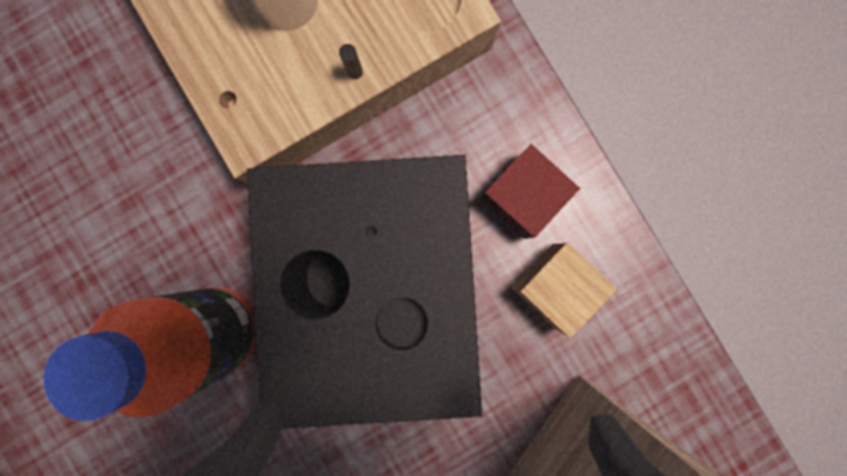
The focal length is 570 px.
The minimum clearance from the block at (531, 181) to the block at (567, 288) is 1.4 centimeters.
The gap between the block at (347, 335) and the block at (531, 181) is 1.2 centimeters.
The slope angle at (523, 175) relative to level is 0°.
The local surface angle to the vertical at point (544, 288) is 90°.
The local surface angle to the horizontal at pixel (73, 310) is 0°.
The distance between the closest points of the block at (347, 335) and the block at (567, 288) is 2.7 centimeters.
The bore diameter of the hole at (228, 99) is 0.9 centimeters.
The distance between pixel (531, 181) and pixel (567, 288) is 5.8 centimeters.
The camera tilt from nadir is 1°.
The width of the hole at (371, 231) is 0.5 centimeters.
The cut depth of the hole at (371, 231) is 0.5 centimeters.
